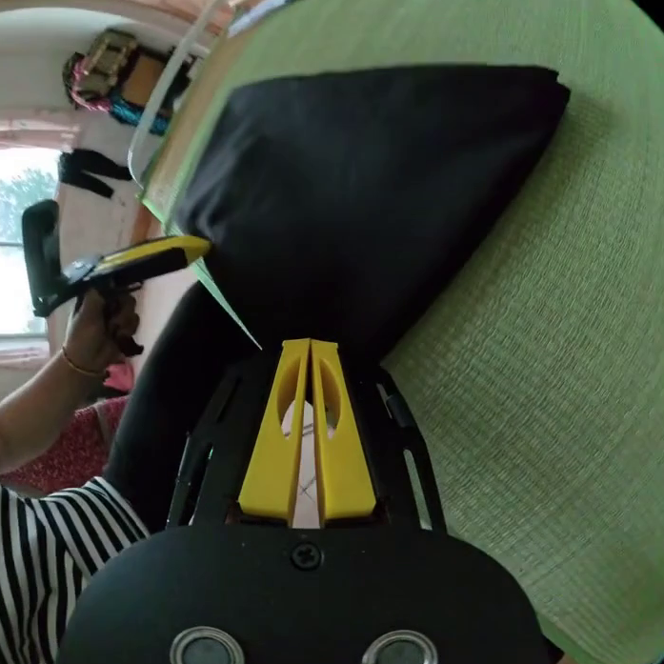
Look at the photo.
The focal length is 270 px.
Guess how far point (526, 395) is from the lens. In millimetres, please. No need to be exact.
124 mm
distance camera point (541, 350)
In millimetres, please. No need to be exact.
121 mm
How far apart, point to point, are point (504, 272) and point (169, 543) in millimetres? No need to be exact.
180 mm
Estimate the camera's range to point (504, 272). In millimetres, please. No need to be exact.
133 mm
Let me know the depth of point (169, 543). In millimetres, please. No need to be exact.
37 mm
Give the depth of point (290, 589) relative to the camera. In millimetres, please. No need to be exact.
34 mm
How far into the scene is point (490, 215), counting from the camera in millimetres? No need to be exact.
133 mm
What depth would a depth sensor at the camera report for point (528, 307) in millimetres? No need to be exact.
126 mm
